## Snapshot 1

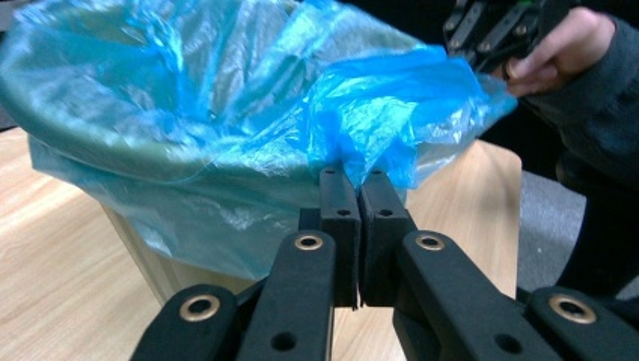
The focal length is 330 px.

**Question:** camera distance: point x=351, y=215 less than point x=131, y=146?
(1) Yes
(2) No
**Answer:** 1

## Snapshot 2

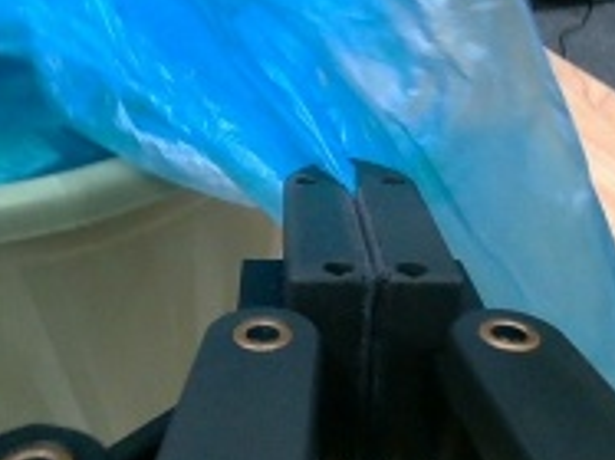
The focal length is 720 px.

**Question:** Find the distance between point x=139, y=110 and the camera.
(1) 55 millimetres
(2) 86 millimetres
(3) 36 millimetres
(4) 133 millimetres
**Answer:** 4

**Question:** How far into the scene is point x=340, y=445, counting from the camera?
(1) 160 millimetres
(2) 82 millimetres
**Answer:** 2

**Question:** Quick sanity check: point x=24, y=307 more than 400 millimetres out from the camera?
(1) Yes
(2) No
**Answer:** 2

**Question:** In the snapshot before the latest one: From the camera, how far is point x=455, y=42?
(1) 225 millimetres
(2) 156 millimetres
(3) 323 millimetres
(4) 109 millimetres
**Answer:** 1

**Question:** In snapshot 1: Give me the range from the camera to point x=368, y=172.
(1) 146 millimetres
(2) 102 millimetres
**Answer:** 2

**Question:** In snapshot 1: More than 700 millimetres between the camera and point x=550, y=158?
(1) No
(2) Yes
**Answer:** 2

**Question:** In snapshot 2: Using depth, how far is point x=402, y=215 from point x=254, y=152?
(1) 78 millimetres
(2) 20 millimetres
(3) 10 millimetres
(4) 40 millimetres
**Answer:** 4

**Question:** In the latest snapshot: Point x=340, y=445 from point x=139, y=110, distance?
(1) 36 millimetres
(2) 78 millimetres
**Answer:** 2

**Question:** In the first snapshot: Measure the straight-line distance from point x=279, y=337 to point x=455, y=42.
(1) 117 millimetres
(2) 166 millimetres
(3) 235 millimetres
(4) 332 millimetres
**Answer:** 3

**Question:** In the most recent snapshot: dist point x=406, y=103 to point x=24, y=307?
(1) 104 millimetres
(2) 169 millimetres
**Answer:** 1

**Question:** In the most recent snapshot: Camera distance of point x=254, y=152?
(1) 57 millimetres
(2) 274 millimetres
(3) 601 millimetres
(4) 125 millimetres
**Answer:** 4

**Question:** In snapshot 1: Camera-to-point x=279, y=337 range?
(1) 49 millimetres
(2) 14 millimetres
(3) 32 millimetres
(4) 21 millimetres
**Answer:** 1

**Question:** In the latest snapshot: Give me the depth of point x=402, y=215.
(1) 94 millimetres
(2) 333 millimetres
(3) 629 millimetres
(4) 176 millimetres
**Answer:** 1

